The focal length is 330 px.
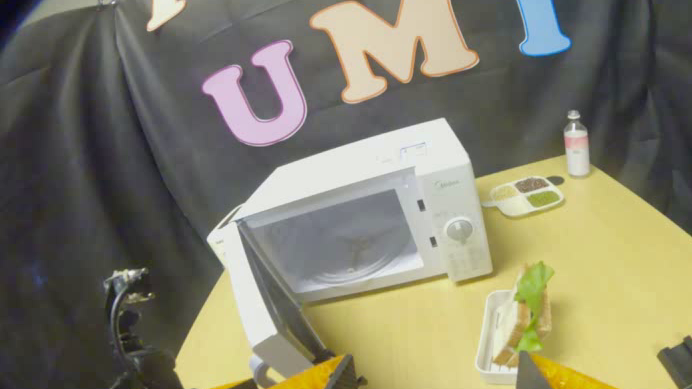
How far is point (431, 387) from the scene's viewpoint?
36.1 cm

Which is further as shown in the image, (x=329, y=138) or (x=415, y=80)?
(x=329, y=138)

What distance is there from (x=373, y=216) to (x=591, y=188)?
0.550 meters

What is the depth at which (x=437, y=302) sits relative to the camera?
516 millimetres

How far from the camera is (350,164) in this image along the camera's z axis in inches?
23.69

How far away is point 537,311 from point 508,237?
32.8cm

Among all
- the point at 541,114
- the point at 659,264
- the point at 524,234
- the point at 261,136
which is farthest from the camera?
the point at 261,136

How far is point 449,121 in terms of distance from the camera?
802 millimetres

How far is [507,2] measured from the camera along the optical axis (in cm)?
60.5

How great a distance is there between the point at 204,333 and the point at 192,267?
44.0cm

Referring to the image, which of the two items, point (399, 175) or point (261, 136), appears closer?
point (399, 175)

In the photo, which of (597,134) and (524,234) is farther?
(597,134)

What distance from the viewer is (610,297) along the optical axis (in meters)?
0.342

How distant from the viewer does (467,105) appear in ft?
2.532

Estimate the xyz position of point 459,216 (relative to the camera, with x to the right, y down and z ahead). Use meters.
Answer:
(0.173, 0.037, 0.470)

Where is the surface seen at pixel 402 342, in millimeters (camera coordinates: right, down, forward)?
(81, 271, 465)

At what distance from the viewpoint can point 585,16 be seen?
565 millimetres

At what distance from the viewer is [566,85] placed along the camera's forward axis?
0.688m

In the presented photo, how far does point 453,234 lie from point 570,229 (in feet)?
0.913

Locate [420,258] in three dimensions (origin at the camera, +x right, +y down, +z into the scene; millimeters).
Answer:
(140, 138, 589)

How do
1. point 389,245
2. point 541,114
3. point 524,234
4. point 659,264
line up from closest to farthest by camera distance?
point 659,264 → point 524,234 → point 389,245 → point 541,114

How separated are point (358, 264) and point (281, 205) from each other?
0.222 meters

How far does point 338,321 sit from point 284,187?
0.310 metres
